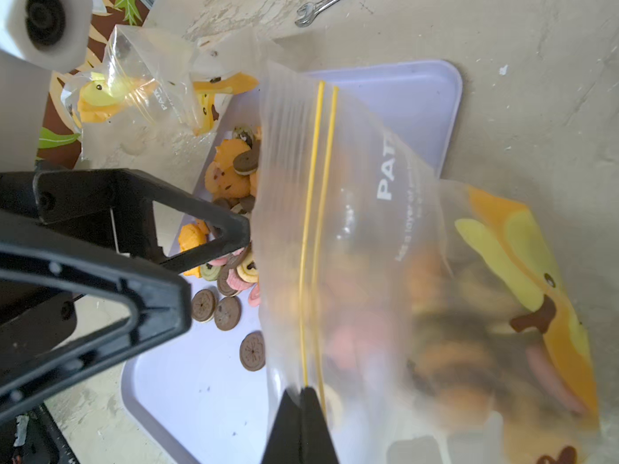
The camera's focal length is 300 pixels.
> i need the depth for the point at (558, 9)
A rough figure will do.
24cm
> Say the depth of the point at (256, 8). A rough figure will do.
44cm
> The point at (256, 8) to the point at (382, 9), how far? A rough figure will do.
21cm
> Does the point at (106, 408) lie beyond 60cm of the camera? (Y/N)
N
